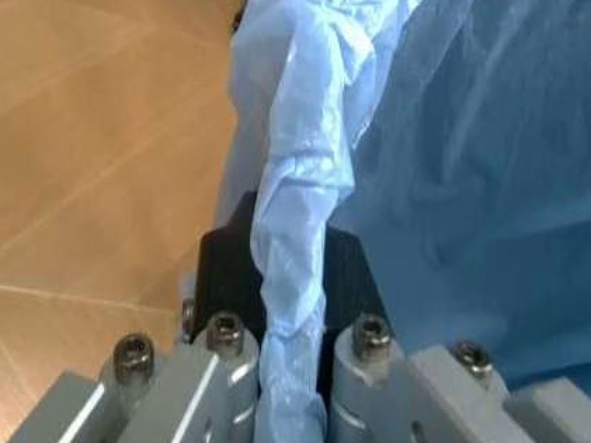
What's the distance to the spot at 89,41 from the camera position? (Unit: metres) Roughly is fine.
0.70

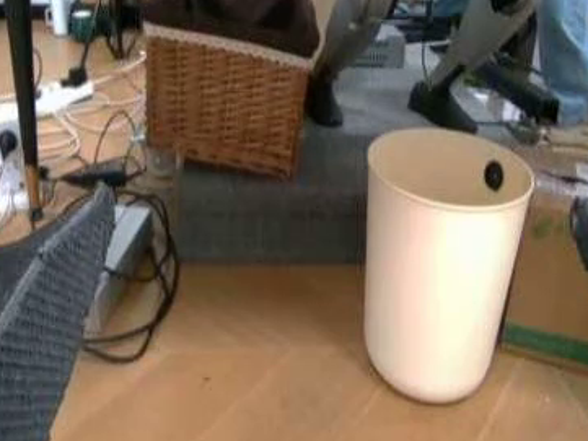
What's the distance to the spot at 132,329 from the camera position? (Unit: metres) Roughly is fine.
0.86

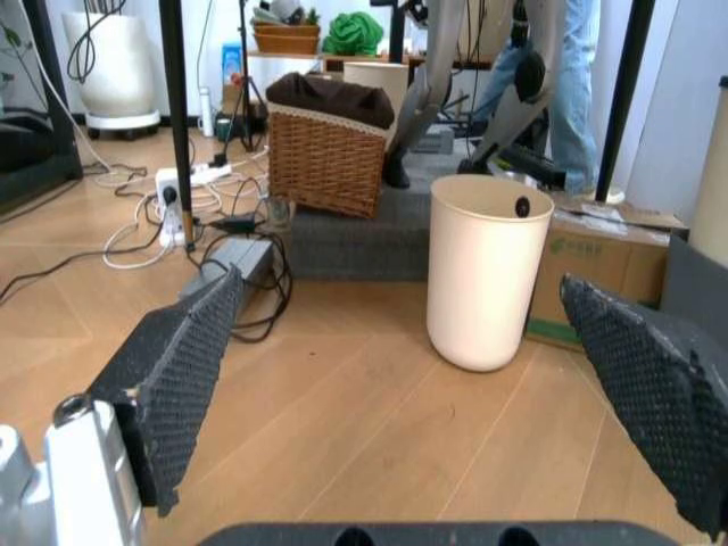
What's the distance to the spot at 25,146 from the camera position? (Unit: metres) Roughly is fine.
1.52

